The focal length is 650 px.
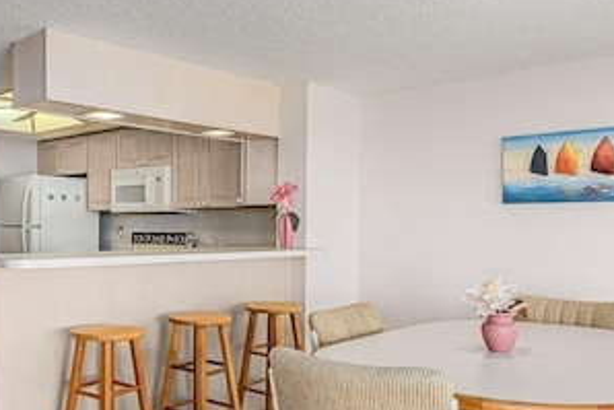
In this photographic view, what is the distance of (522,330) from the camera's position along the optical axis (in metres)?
3.05

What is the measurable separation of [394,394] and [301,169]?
296 cm

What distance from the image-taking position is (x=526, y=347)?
265cm

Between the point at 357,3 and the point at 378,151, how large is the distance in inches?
80.3

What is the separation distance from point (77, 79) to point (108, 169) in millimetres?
2618

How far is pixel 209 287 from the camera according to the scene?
3757 millimetres

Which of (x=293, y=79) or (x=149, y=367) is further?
(x=293, y=79)

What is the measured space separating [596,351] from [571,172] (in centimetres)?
179

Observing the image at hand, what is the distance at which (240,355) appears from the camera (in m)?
4.02

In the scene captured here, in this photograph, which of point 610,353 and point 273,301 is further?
point 273,301

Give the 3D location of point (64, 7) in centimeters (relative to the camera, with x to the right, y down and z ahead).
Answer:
(-107, -87, 277)

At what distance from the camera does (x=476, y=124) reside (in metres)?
4.50

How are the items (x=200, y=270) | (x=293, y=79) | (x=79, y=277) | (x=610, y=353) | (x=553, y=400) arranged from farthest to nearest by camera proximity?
(x=293, y=79) > (x=200, y=270) > (x=79, y=277) > (x=610, y=353) > (x=553, y=400)

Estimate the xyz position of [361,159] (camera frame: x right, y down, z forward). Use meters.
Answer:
(0.38, -0.33, 5.00)

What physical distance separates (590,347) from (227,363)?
5.39 ft

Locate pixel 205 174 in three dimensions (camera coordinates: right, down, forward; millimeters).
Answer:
(-808, -238, 5014)

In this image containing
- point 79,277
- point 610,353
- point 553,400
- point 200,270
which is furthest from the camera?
point 200,270

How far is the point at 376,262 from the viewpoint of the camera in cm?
489

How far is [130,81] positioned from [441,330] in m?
2.05

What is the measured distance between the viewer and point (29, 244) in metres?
5.60

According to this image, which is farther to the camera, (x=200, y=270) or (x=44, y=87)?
(x=200, y=270)

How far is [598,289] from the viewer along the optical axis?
4.10 metres

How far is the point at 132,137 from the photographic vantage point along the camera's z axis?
550 cm
